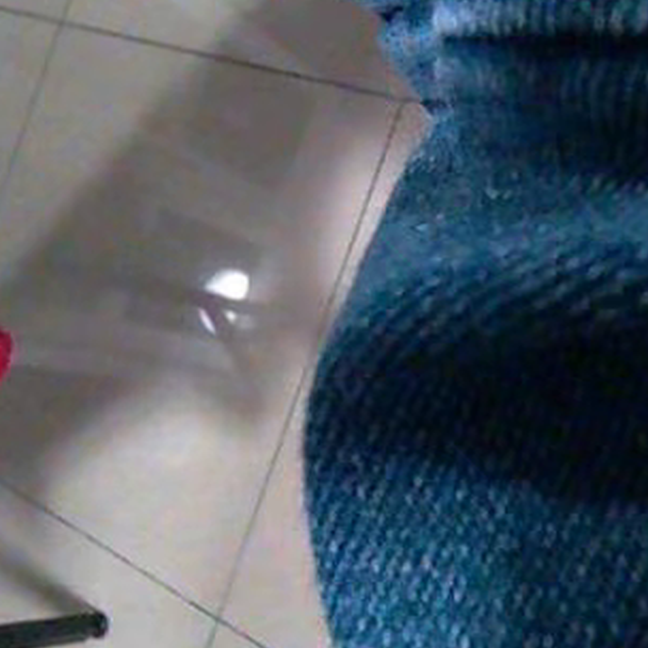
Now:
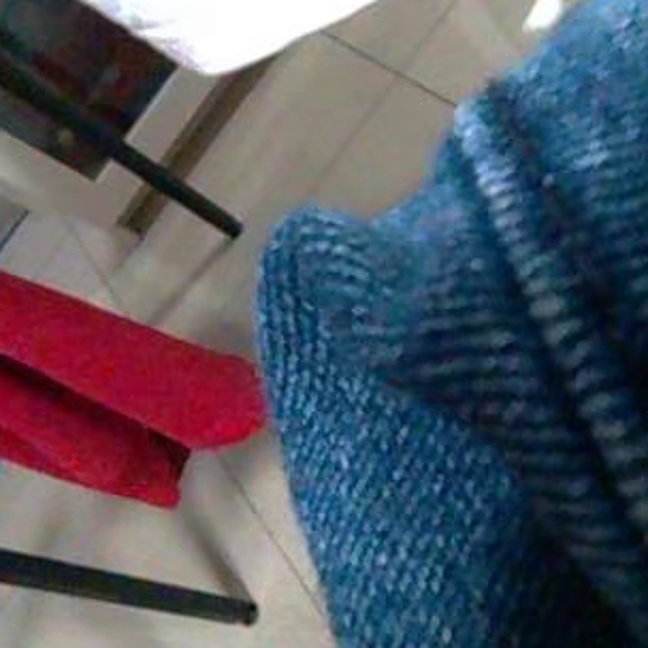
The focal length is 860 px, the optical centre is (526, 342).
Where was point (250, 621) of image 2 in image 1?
[102, 631]
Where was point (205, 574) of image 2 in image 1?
[33, 602]
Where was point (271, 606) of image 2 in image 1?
[118, 607]
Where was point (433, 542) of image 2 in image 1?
moved
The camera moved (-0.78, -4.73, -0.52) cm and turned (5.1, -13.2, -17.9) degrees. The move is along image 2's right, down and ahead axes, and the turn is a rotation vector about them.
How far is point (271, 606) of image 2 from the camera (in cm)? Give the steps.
Match in image 1: (118, 607)
Lens distortion: small
With the camera's turn undone = (118, 607) rotated by (-5.1, 13.2, 17.9) degrees = (264, 563)
Shift in y = 563 − 606 = -43 px
Pixels from centre = 563 − 342 = 221 px
Depth = (focal length × move down − pixels from centre × move ahead) / shift = (860 × (-4.73) − 221 × (-0.52)) / (-43) = (-4067.8 − (-114.92)) / (-43) = -3952.88 / (-43) = 91.9 cm
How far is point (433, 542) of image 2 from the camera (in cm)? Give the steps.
Match in image 1: it moved, so can't triangulate
Depth by eye ≈ 6.4 cm
